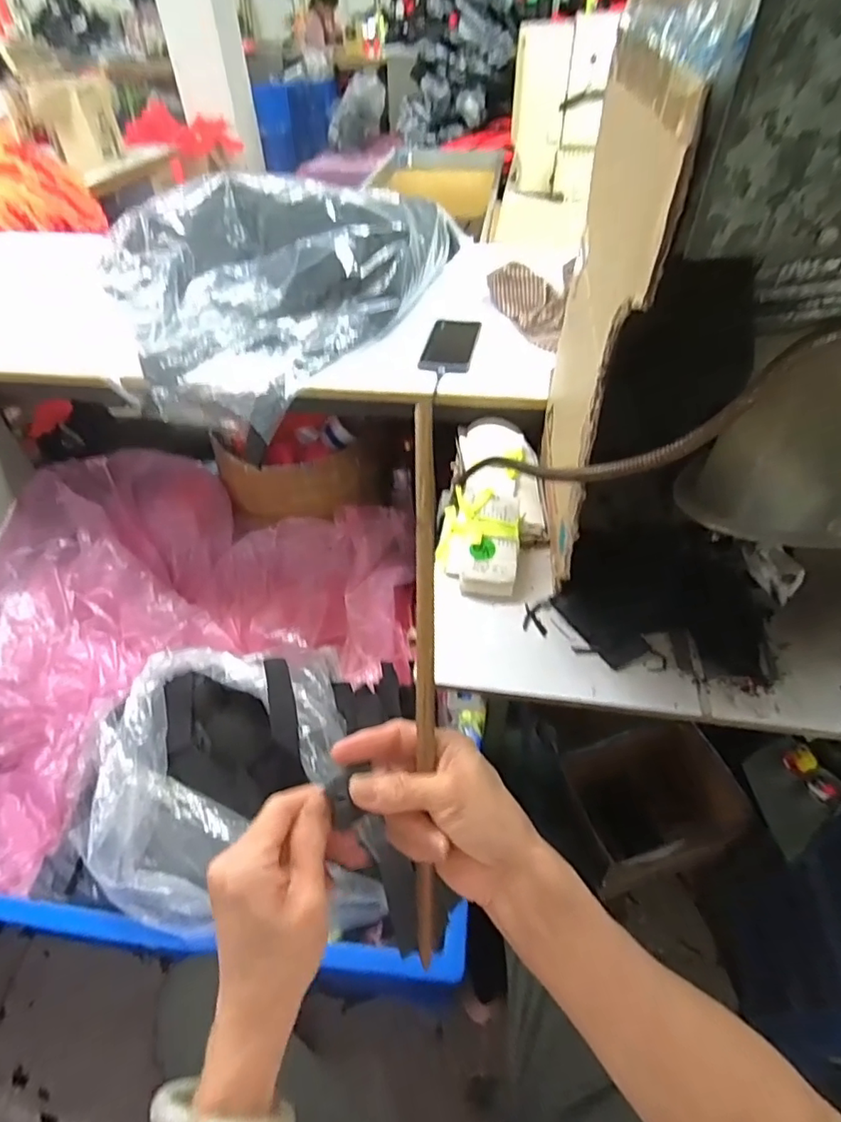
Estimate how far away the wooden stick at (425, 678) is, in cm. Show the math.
Opposite edges: (425, 400), (425, 967)
Real span ~ 36.5 cm
Span in pixels = 967 - 400 = 567 px
Focal length ~ 550 px
Distance from the camera = focal length * real span / span in pixels = 550 * 36.5 / 567 = 35.4 cm
